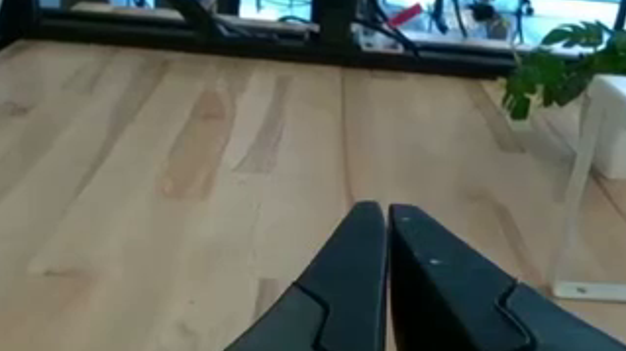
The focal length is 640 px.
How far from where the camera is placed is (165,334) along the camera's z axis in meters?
0.338

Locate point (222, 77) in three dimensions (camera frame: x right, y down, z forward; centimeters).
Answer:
(-9.7, -10.6, 68.9)

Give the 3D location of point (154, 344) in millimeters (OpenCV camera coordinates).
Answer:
(-80, 84, 332)

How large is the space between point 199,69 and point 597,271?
0.463 meters

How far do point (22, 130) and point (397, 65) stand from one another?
0.415 metres

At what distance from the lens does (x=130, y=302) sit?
0.358 meters

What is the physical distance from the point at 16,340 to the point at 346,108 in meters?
0.392

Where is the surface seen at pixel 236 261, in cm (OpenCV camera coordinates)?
(-4.6, 5.2, 39.8)

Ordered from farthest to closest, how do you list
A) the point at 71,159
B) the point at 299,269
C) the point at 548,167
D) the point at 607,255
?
the point at 548,167 > the point at 71,159 > the point at 607,255 > the point at 299,269

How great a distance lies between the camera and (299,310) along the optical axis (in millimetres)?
71

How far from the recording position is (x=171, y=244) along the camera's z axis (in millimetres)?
410

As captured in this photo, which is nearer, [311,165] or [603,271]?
[603,271]

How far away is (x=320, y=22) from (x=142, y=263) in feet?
1.435

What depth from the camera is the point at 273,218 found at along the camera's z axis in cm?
44.5

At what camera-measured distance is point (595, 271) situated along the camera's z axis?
42.0cm

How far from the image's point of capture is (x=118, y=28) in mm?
757

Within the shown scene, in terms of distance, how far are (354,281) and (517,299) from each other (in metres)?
0.019

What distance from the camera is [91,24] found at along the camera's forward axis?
0.762 metres

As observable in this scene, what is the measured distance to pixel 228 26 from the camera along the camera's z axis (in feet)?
2.507

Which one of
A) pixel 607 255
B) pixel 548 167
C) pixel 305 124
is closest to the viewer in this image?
pixel 607 255

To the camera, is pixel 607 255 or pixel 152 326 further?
pixel 607 255
